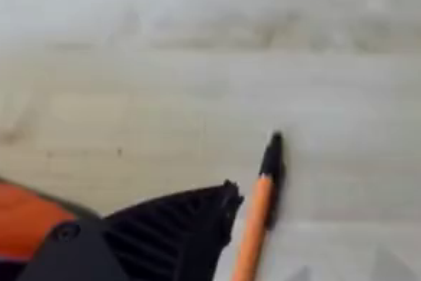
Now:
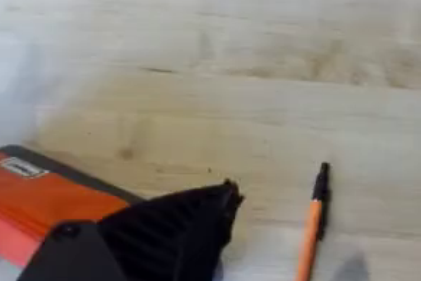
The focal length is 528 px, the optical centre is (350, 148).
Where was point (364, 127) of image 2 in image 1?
[327, 96]
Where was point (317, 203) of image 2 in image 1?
[267, 181]
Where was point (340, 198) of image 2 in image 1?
[298, 174]
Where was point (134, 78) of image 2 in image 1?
[37, 56]
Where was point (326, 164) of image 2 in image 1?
[278, 136]
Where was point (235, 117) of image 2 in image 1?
[161, 91]
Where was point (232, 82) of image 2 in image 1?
[161, 56]
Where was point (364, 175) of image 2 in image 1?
[328, 148]
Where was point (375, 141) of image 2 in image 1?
[342, 110]
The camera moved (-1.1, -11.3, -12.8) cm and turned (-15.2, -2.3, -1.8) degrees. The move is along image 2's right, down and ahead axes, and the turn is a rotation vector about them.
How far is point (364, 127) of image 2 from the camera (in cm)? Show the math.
In image 1: (327, 96)
Lens distortion: small
Corrected for the turn = (327, 96) rotated by (15.2, 2.3, 1.8) degrees = (352, -53)
Parallax in y = -53 − 127 = -180 px
Pixels from centre = -53 − 148 = -201 px
Depth = (focal length × move down − pixels from centre × move ahead) / parallax = (528 × (-11.3) − (-201) × (-12.8)) / (-180) = (-5966.4 − 2572.8) / (-180) = -8539.2 / (-180) = 47.4 cm
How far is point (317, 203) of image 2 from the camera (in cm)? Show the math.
In image 1: (267, 181)
Lens distortion: small
Corrected for the turn = (267, 181) rotated by (15.2, 2.3, 1.8) degrees = (289, 37)
Parallax in y = 37 − 203 = -166 px
Pixels from centre = 37 − 148 = -111 px
Depth = (focal length × move down − pixels from centre × move ahead) / parallax = (528 × (-11.3) − (-111) × (-12.8)) / (-166) = (-5966.4 − 1420.8) / (-166) = -7387.2 / (-166) = 44.5 cm
